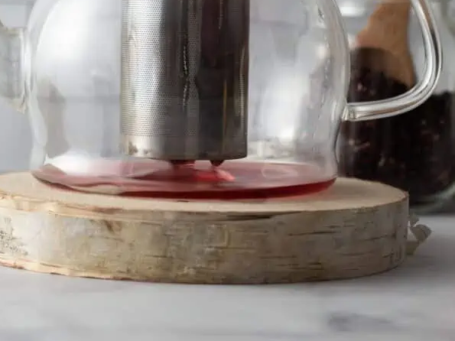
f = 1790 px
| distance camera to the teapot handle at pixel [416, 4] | 88.6 centimeters |
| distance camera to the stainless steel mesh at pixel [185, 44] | 81.9 centimeters |
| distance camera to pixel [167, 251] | 78.1 centimeters |
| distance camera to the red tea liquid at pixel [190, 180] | 84.2 centimeters |
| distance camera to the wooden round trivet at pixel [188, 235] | 77.8 centimeters |
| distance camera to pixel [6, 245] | 81.0 centimeters |
